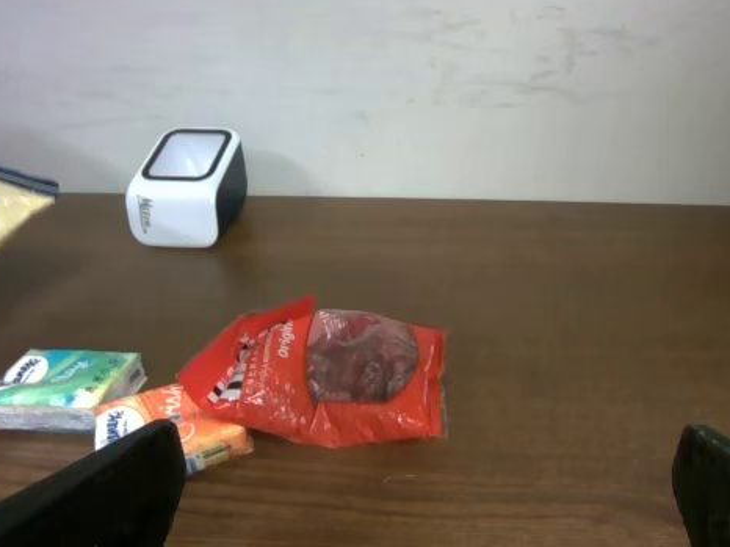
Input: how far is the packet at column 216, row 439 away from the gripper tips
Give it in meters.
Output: 0.23 meters
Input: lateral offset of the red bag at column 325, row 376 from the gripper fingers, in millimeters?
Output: left 63 millimeters
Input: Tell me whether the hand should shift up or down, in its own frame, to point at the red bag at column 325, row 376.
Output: down
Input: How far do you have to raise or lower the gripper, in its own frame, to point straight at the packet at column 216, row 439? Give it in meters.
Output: down 0.13 meters
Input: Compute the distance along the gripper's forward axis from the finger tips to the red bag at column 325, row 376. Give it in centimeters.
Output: 18 centimeters
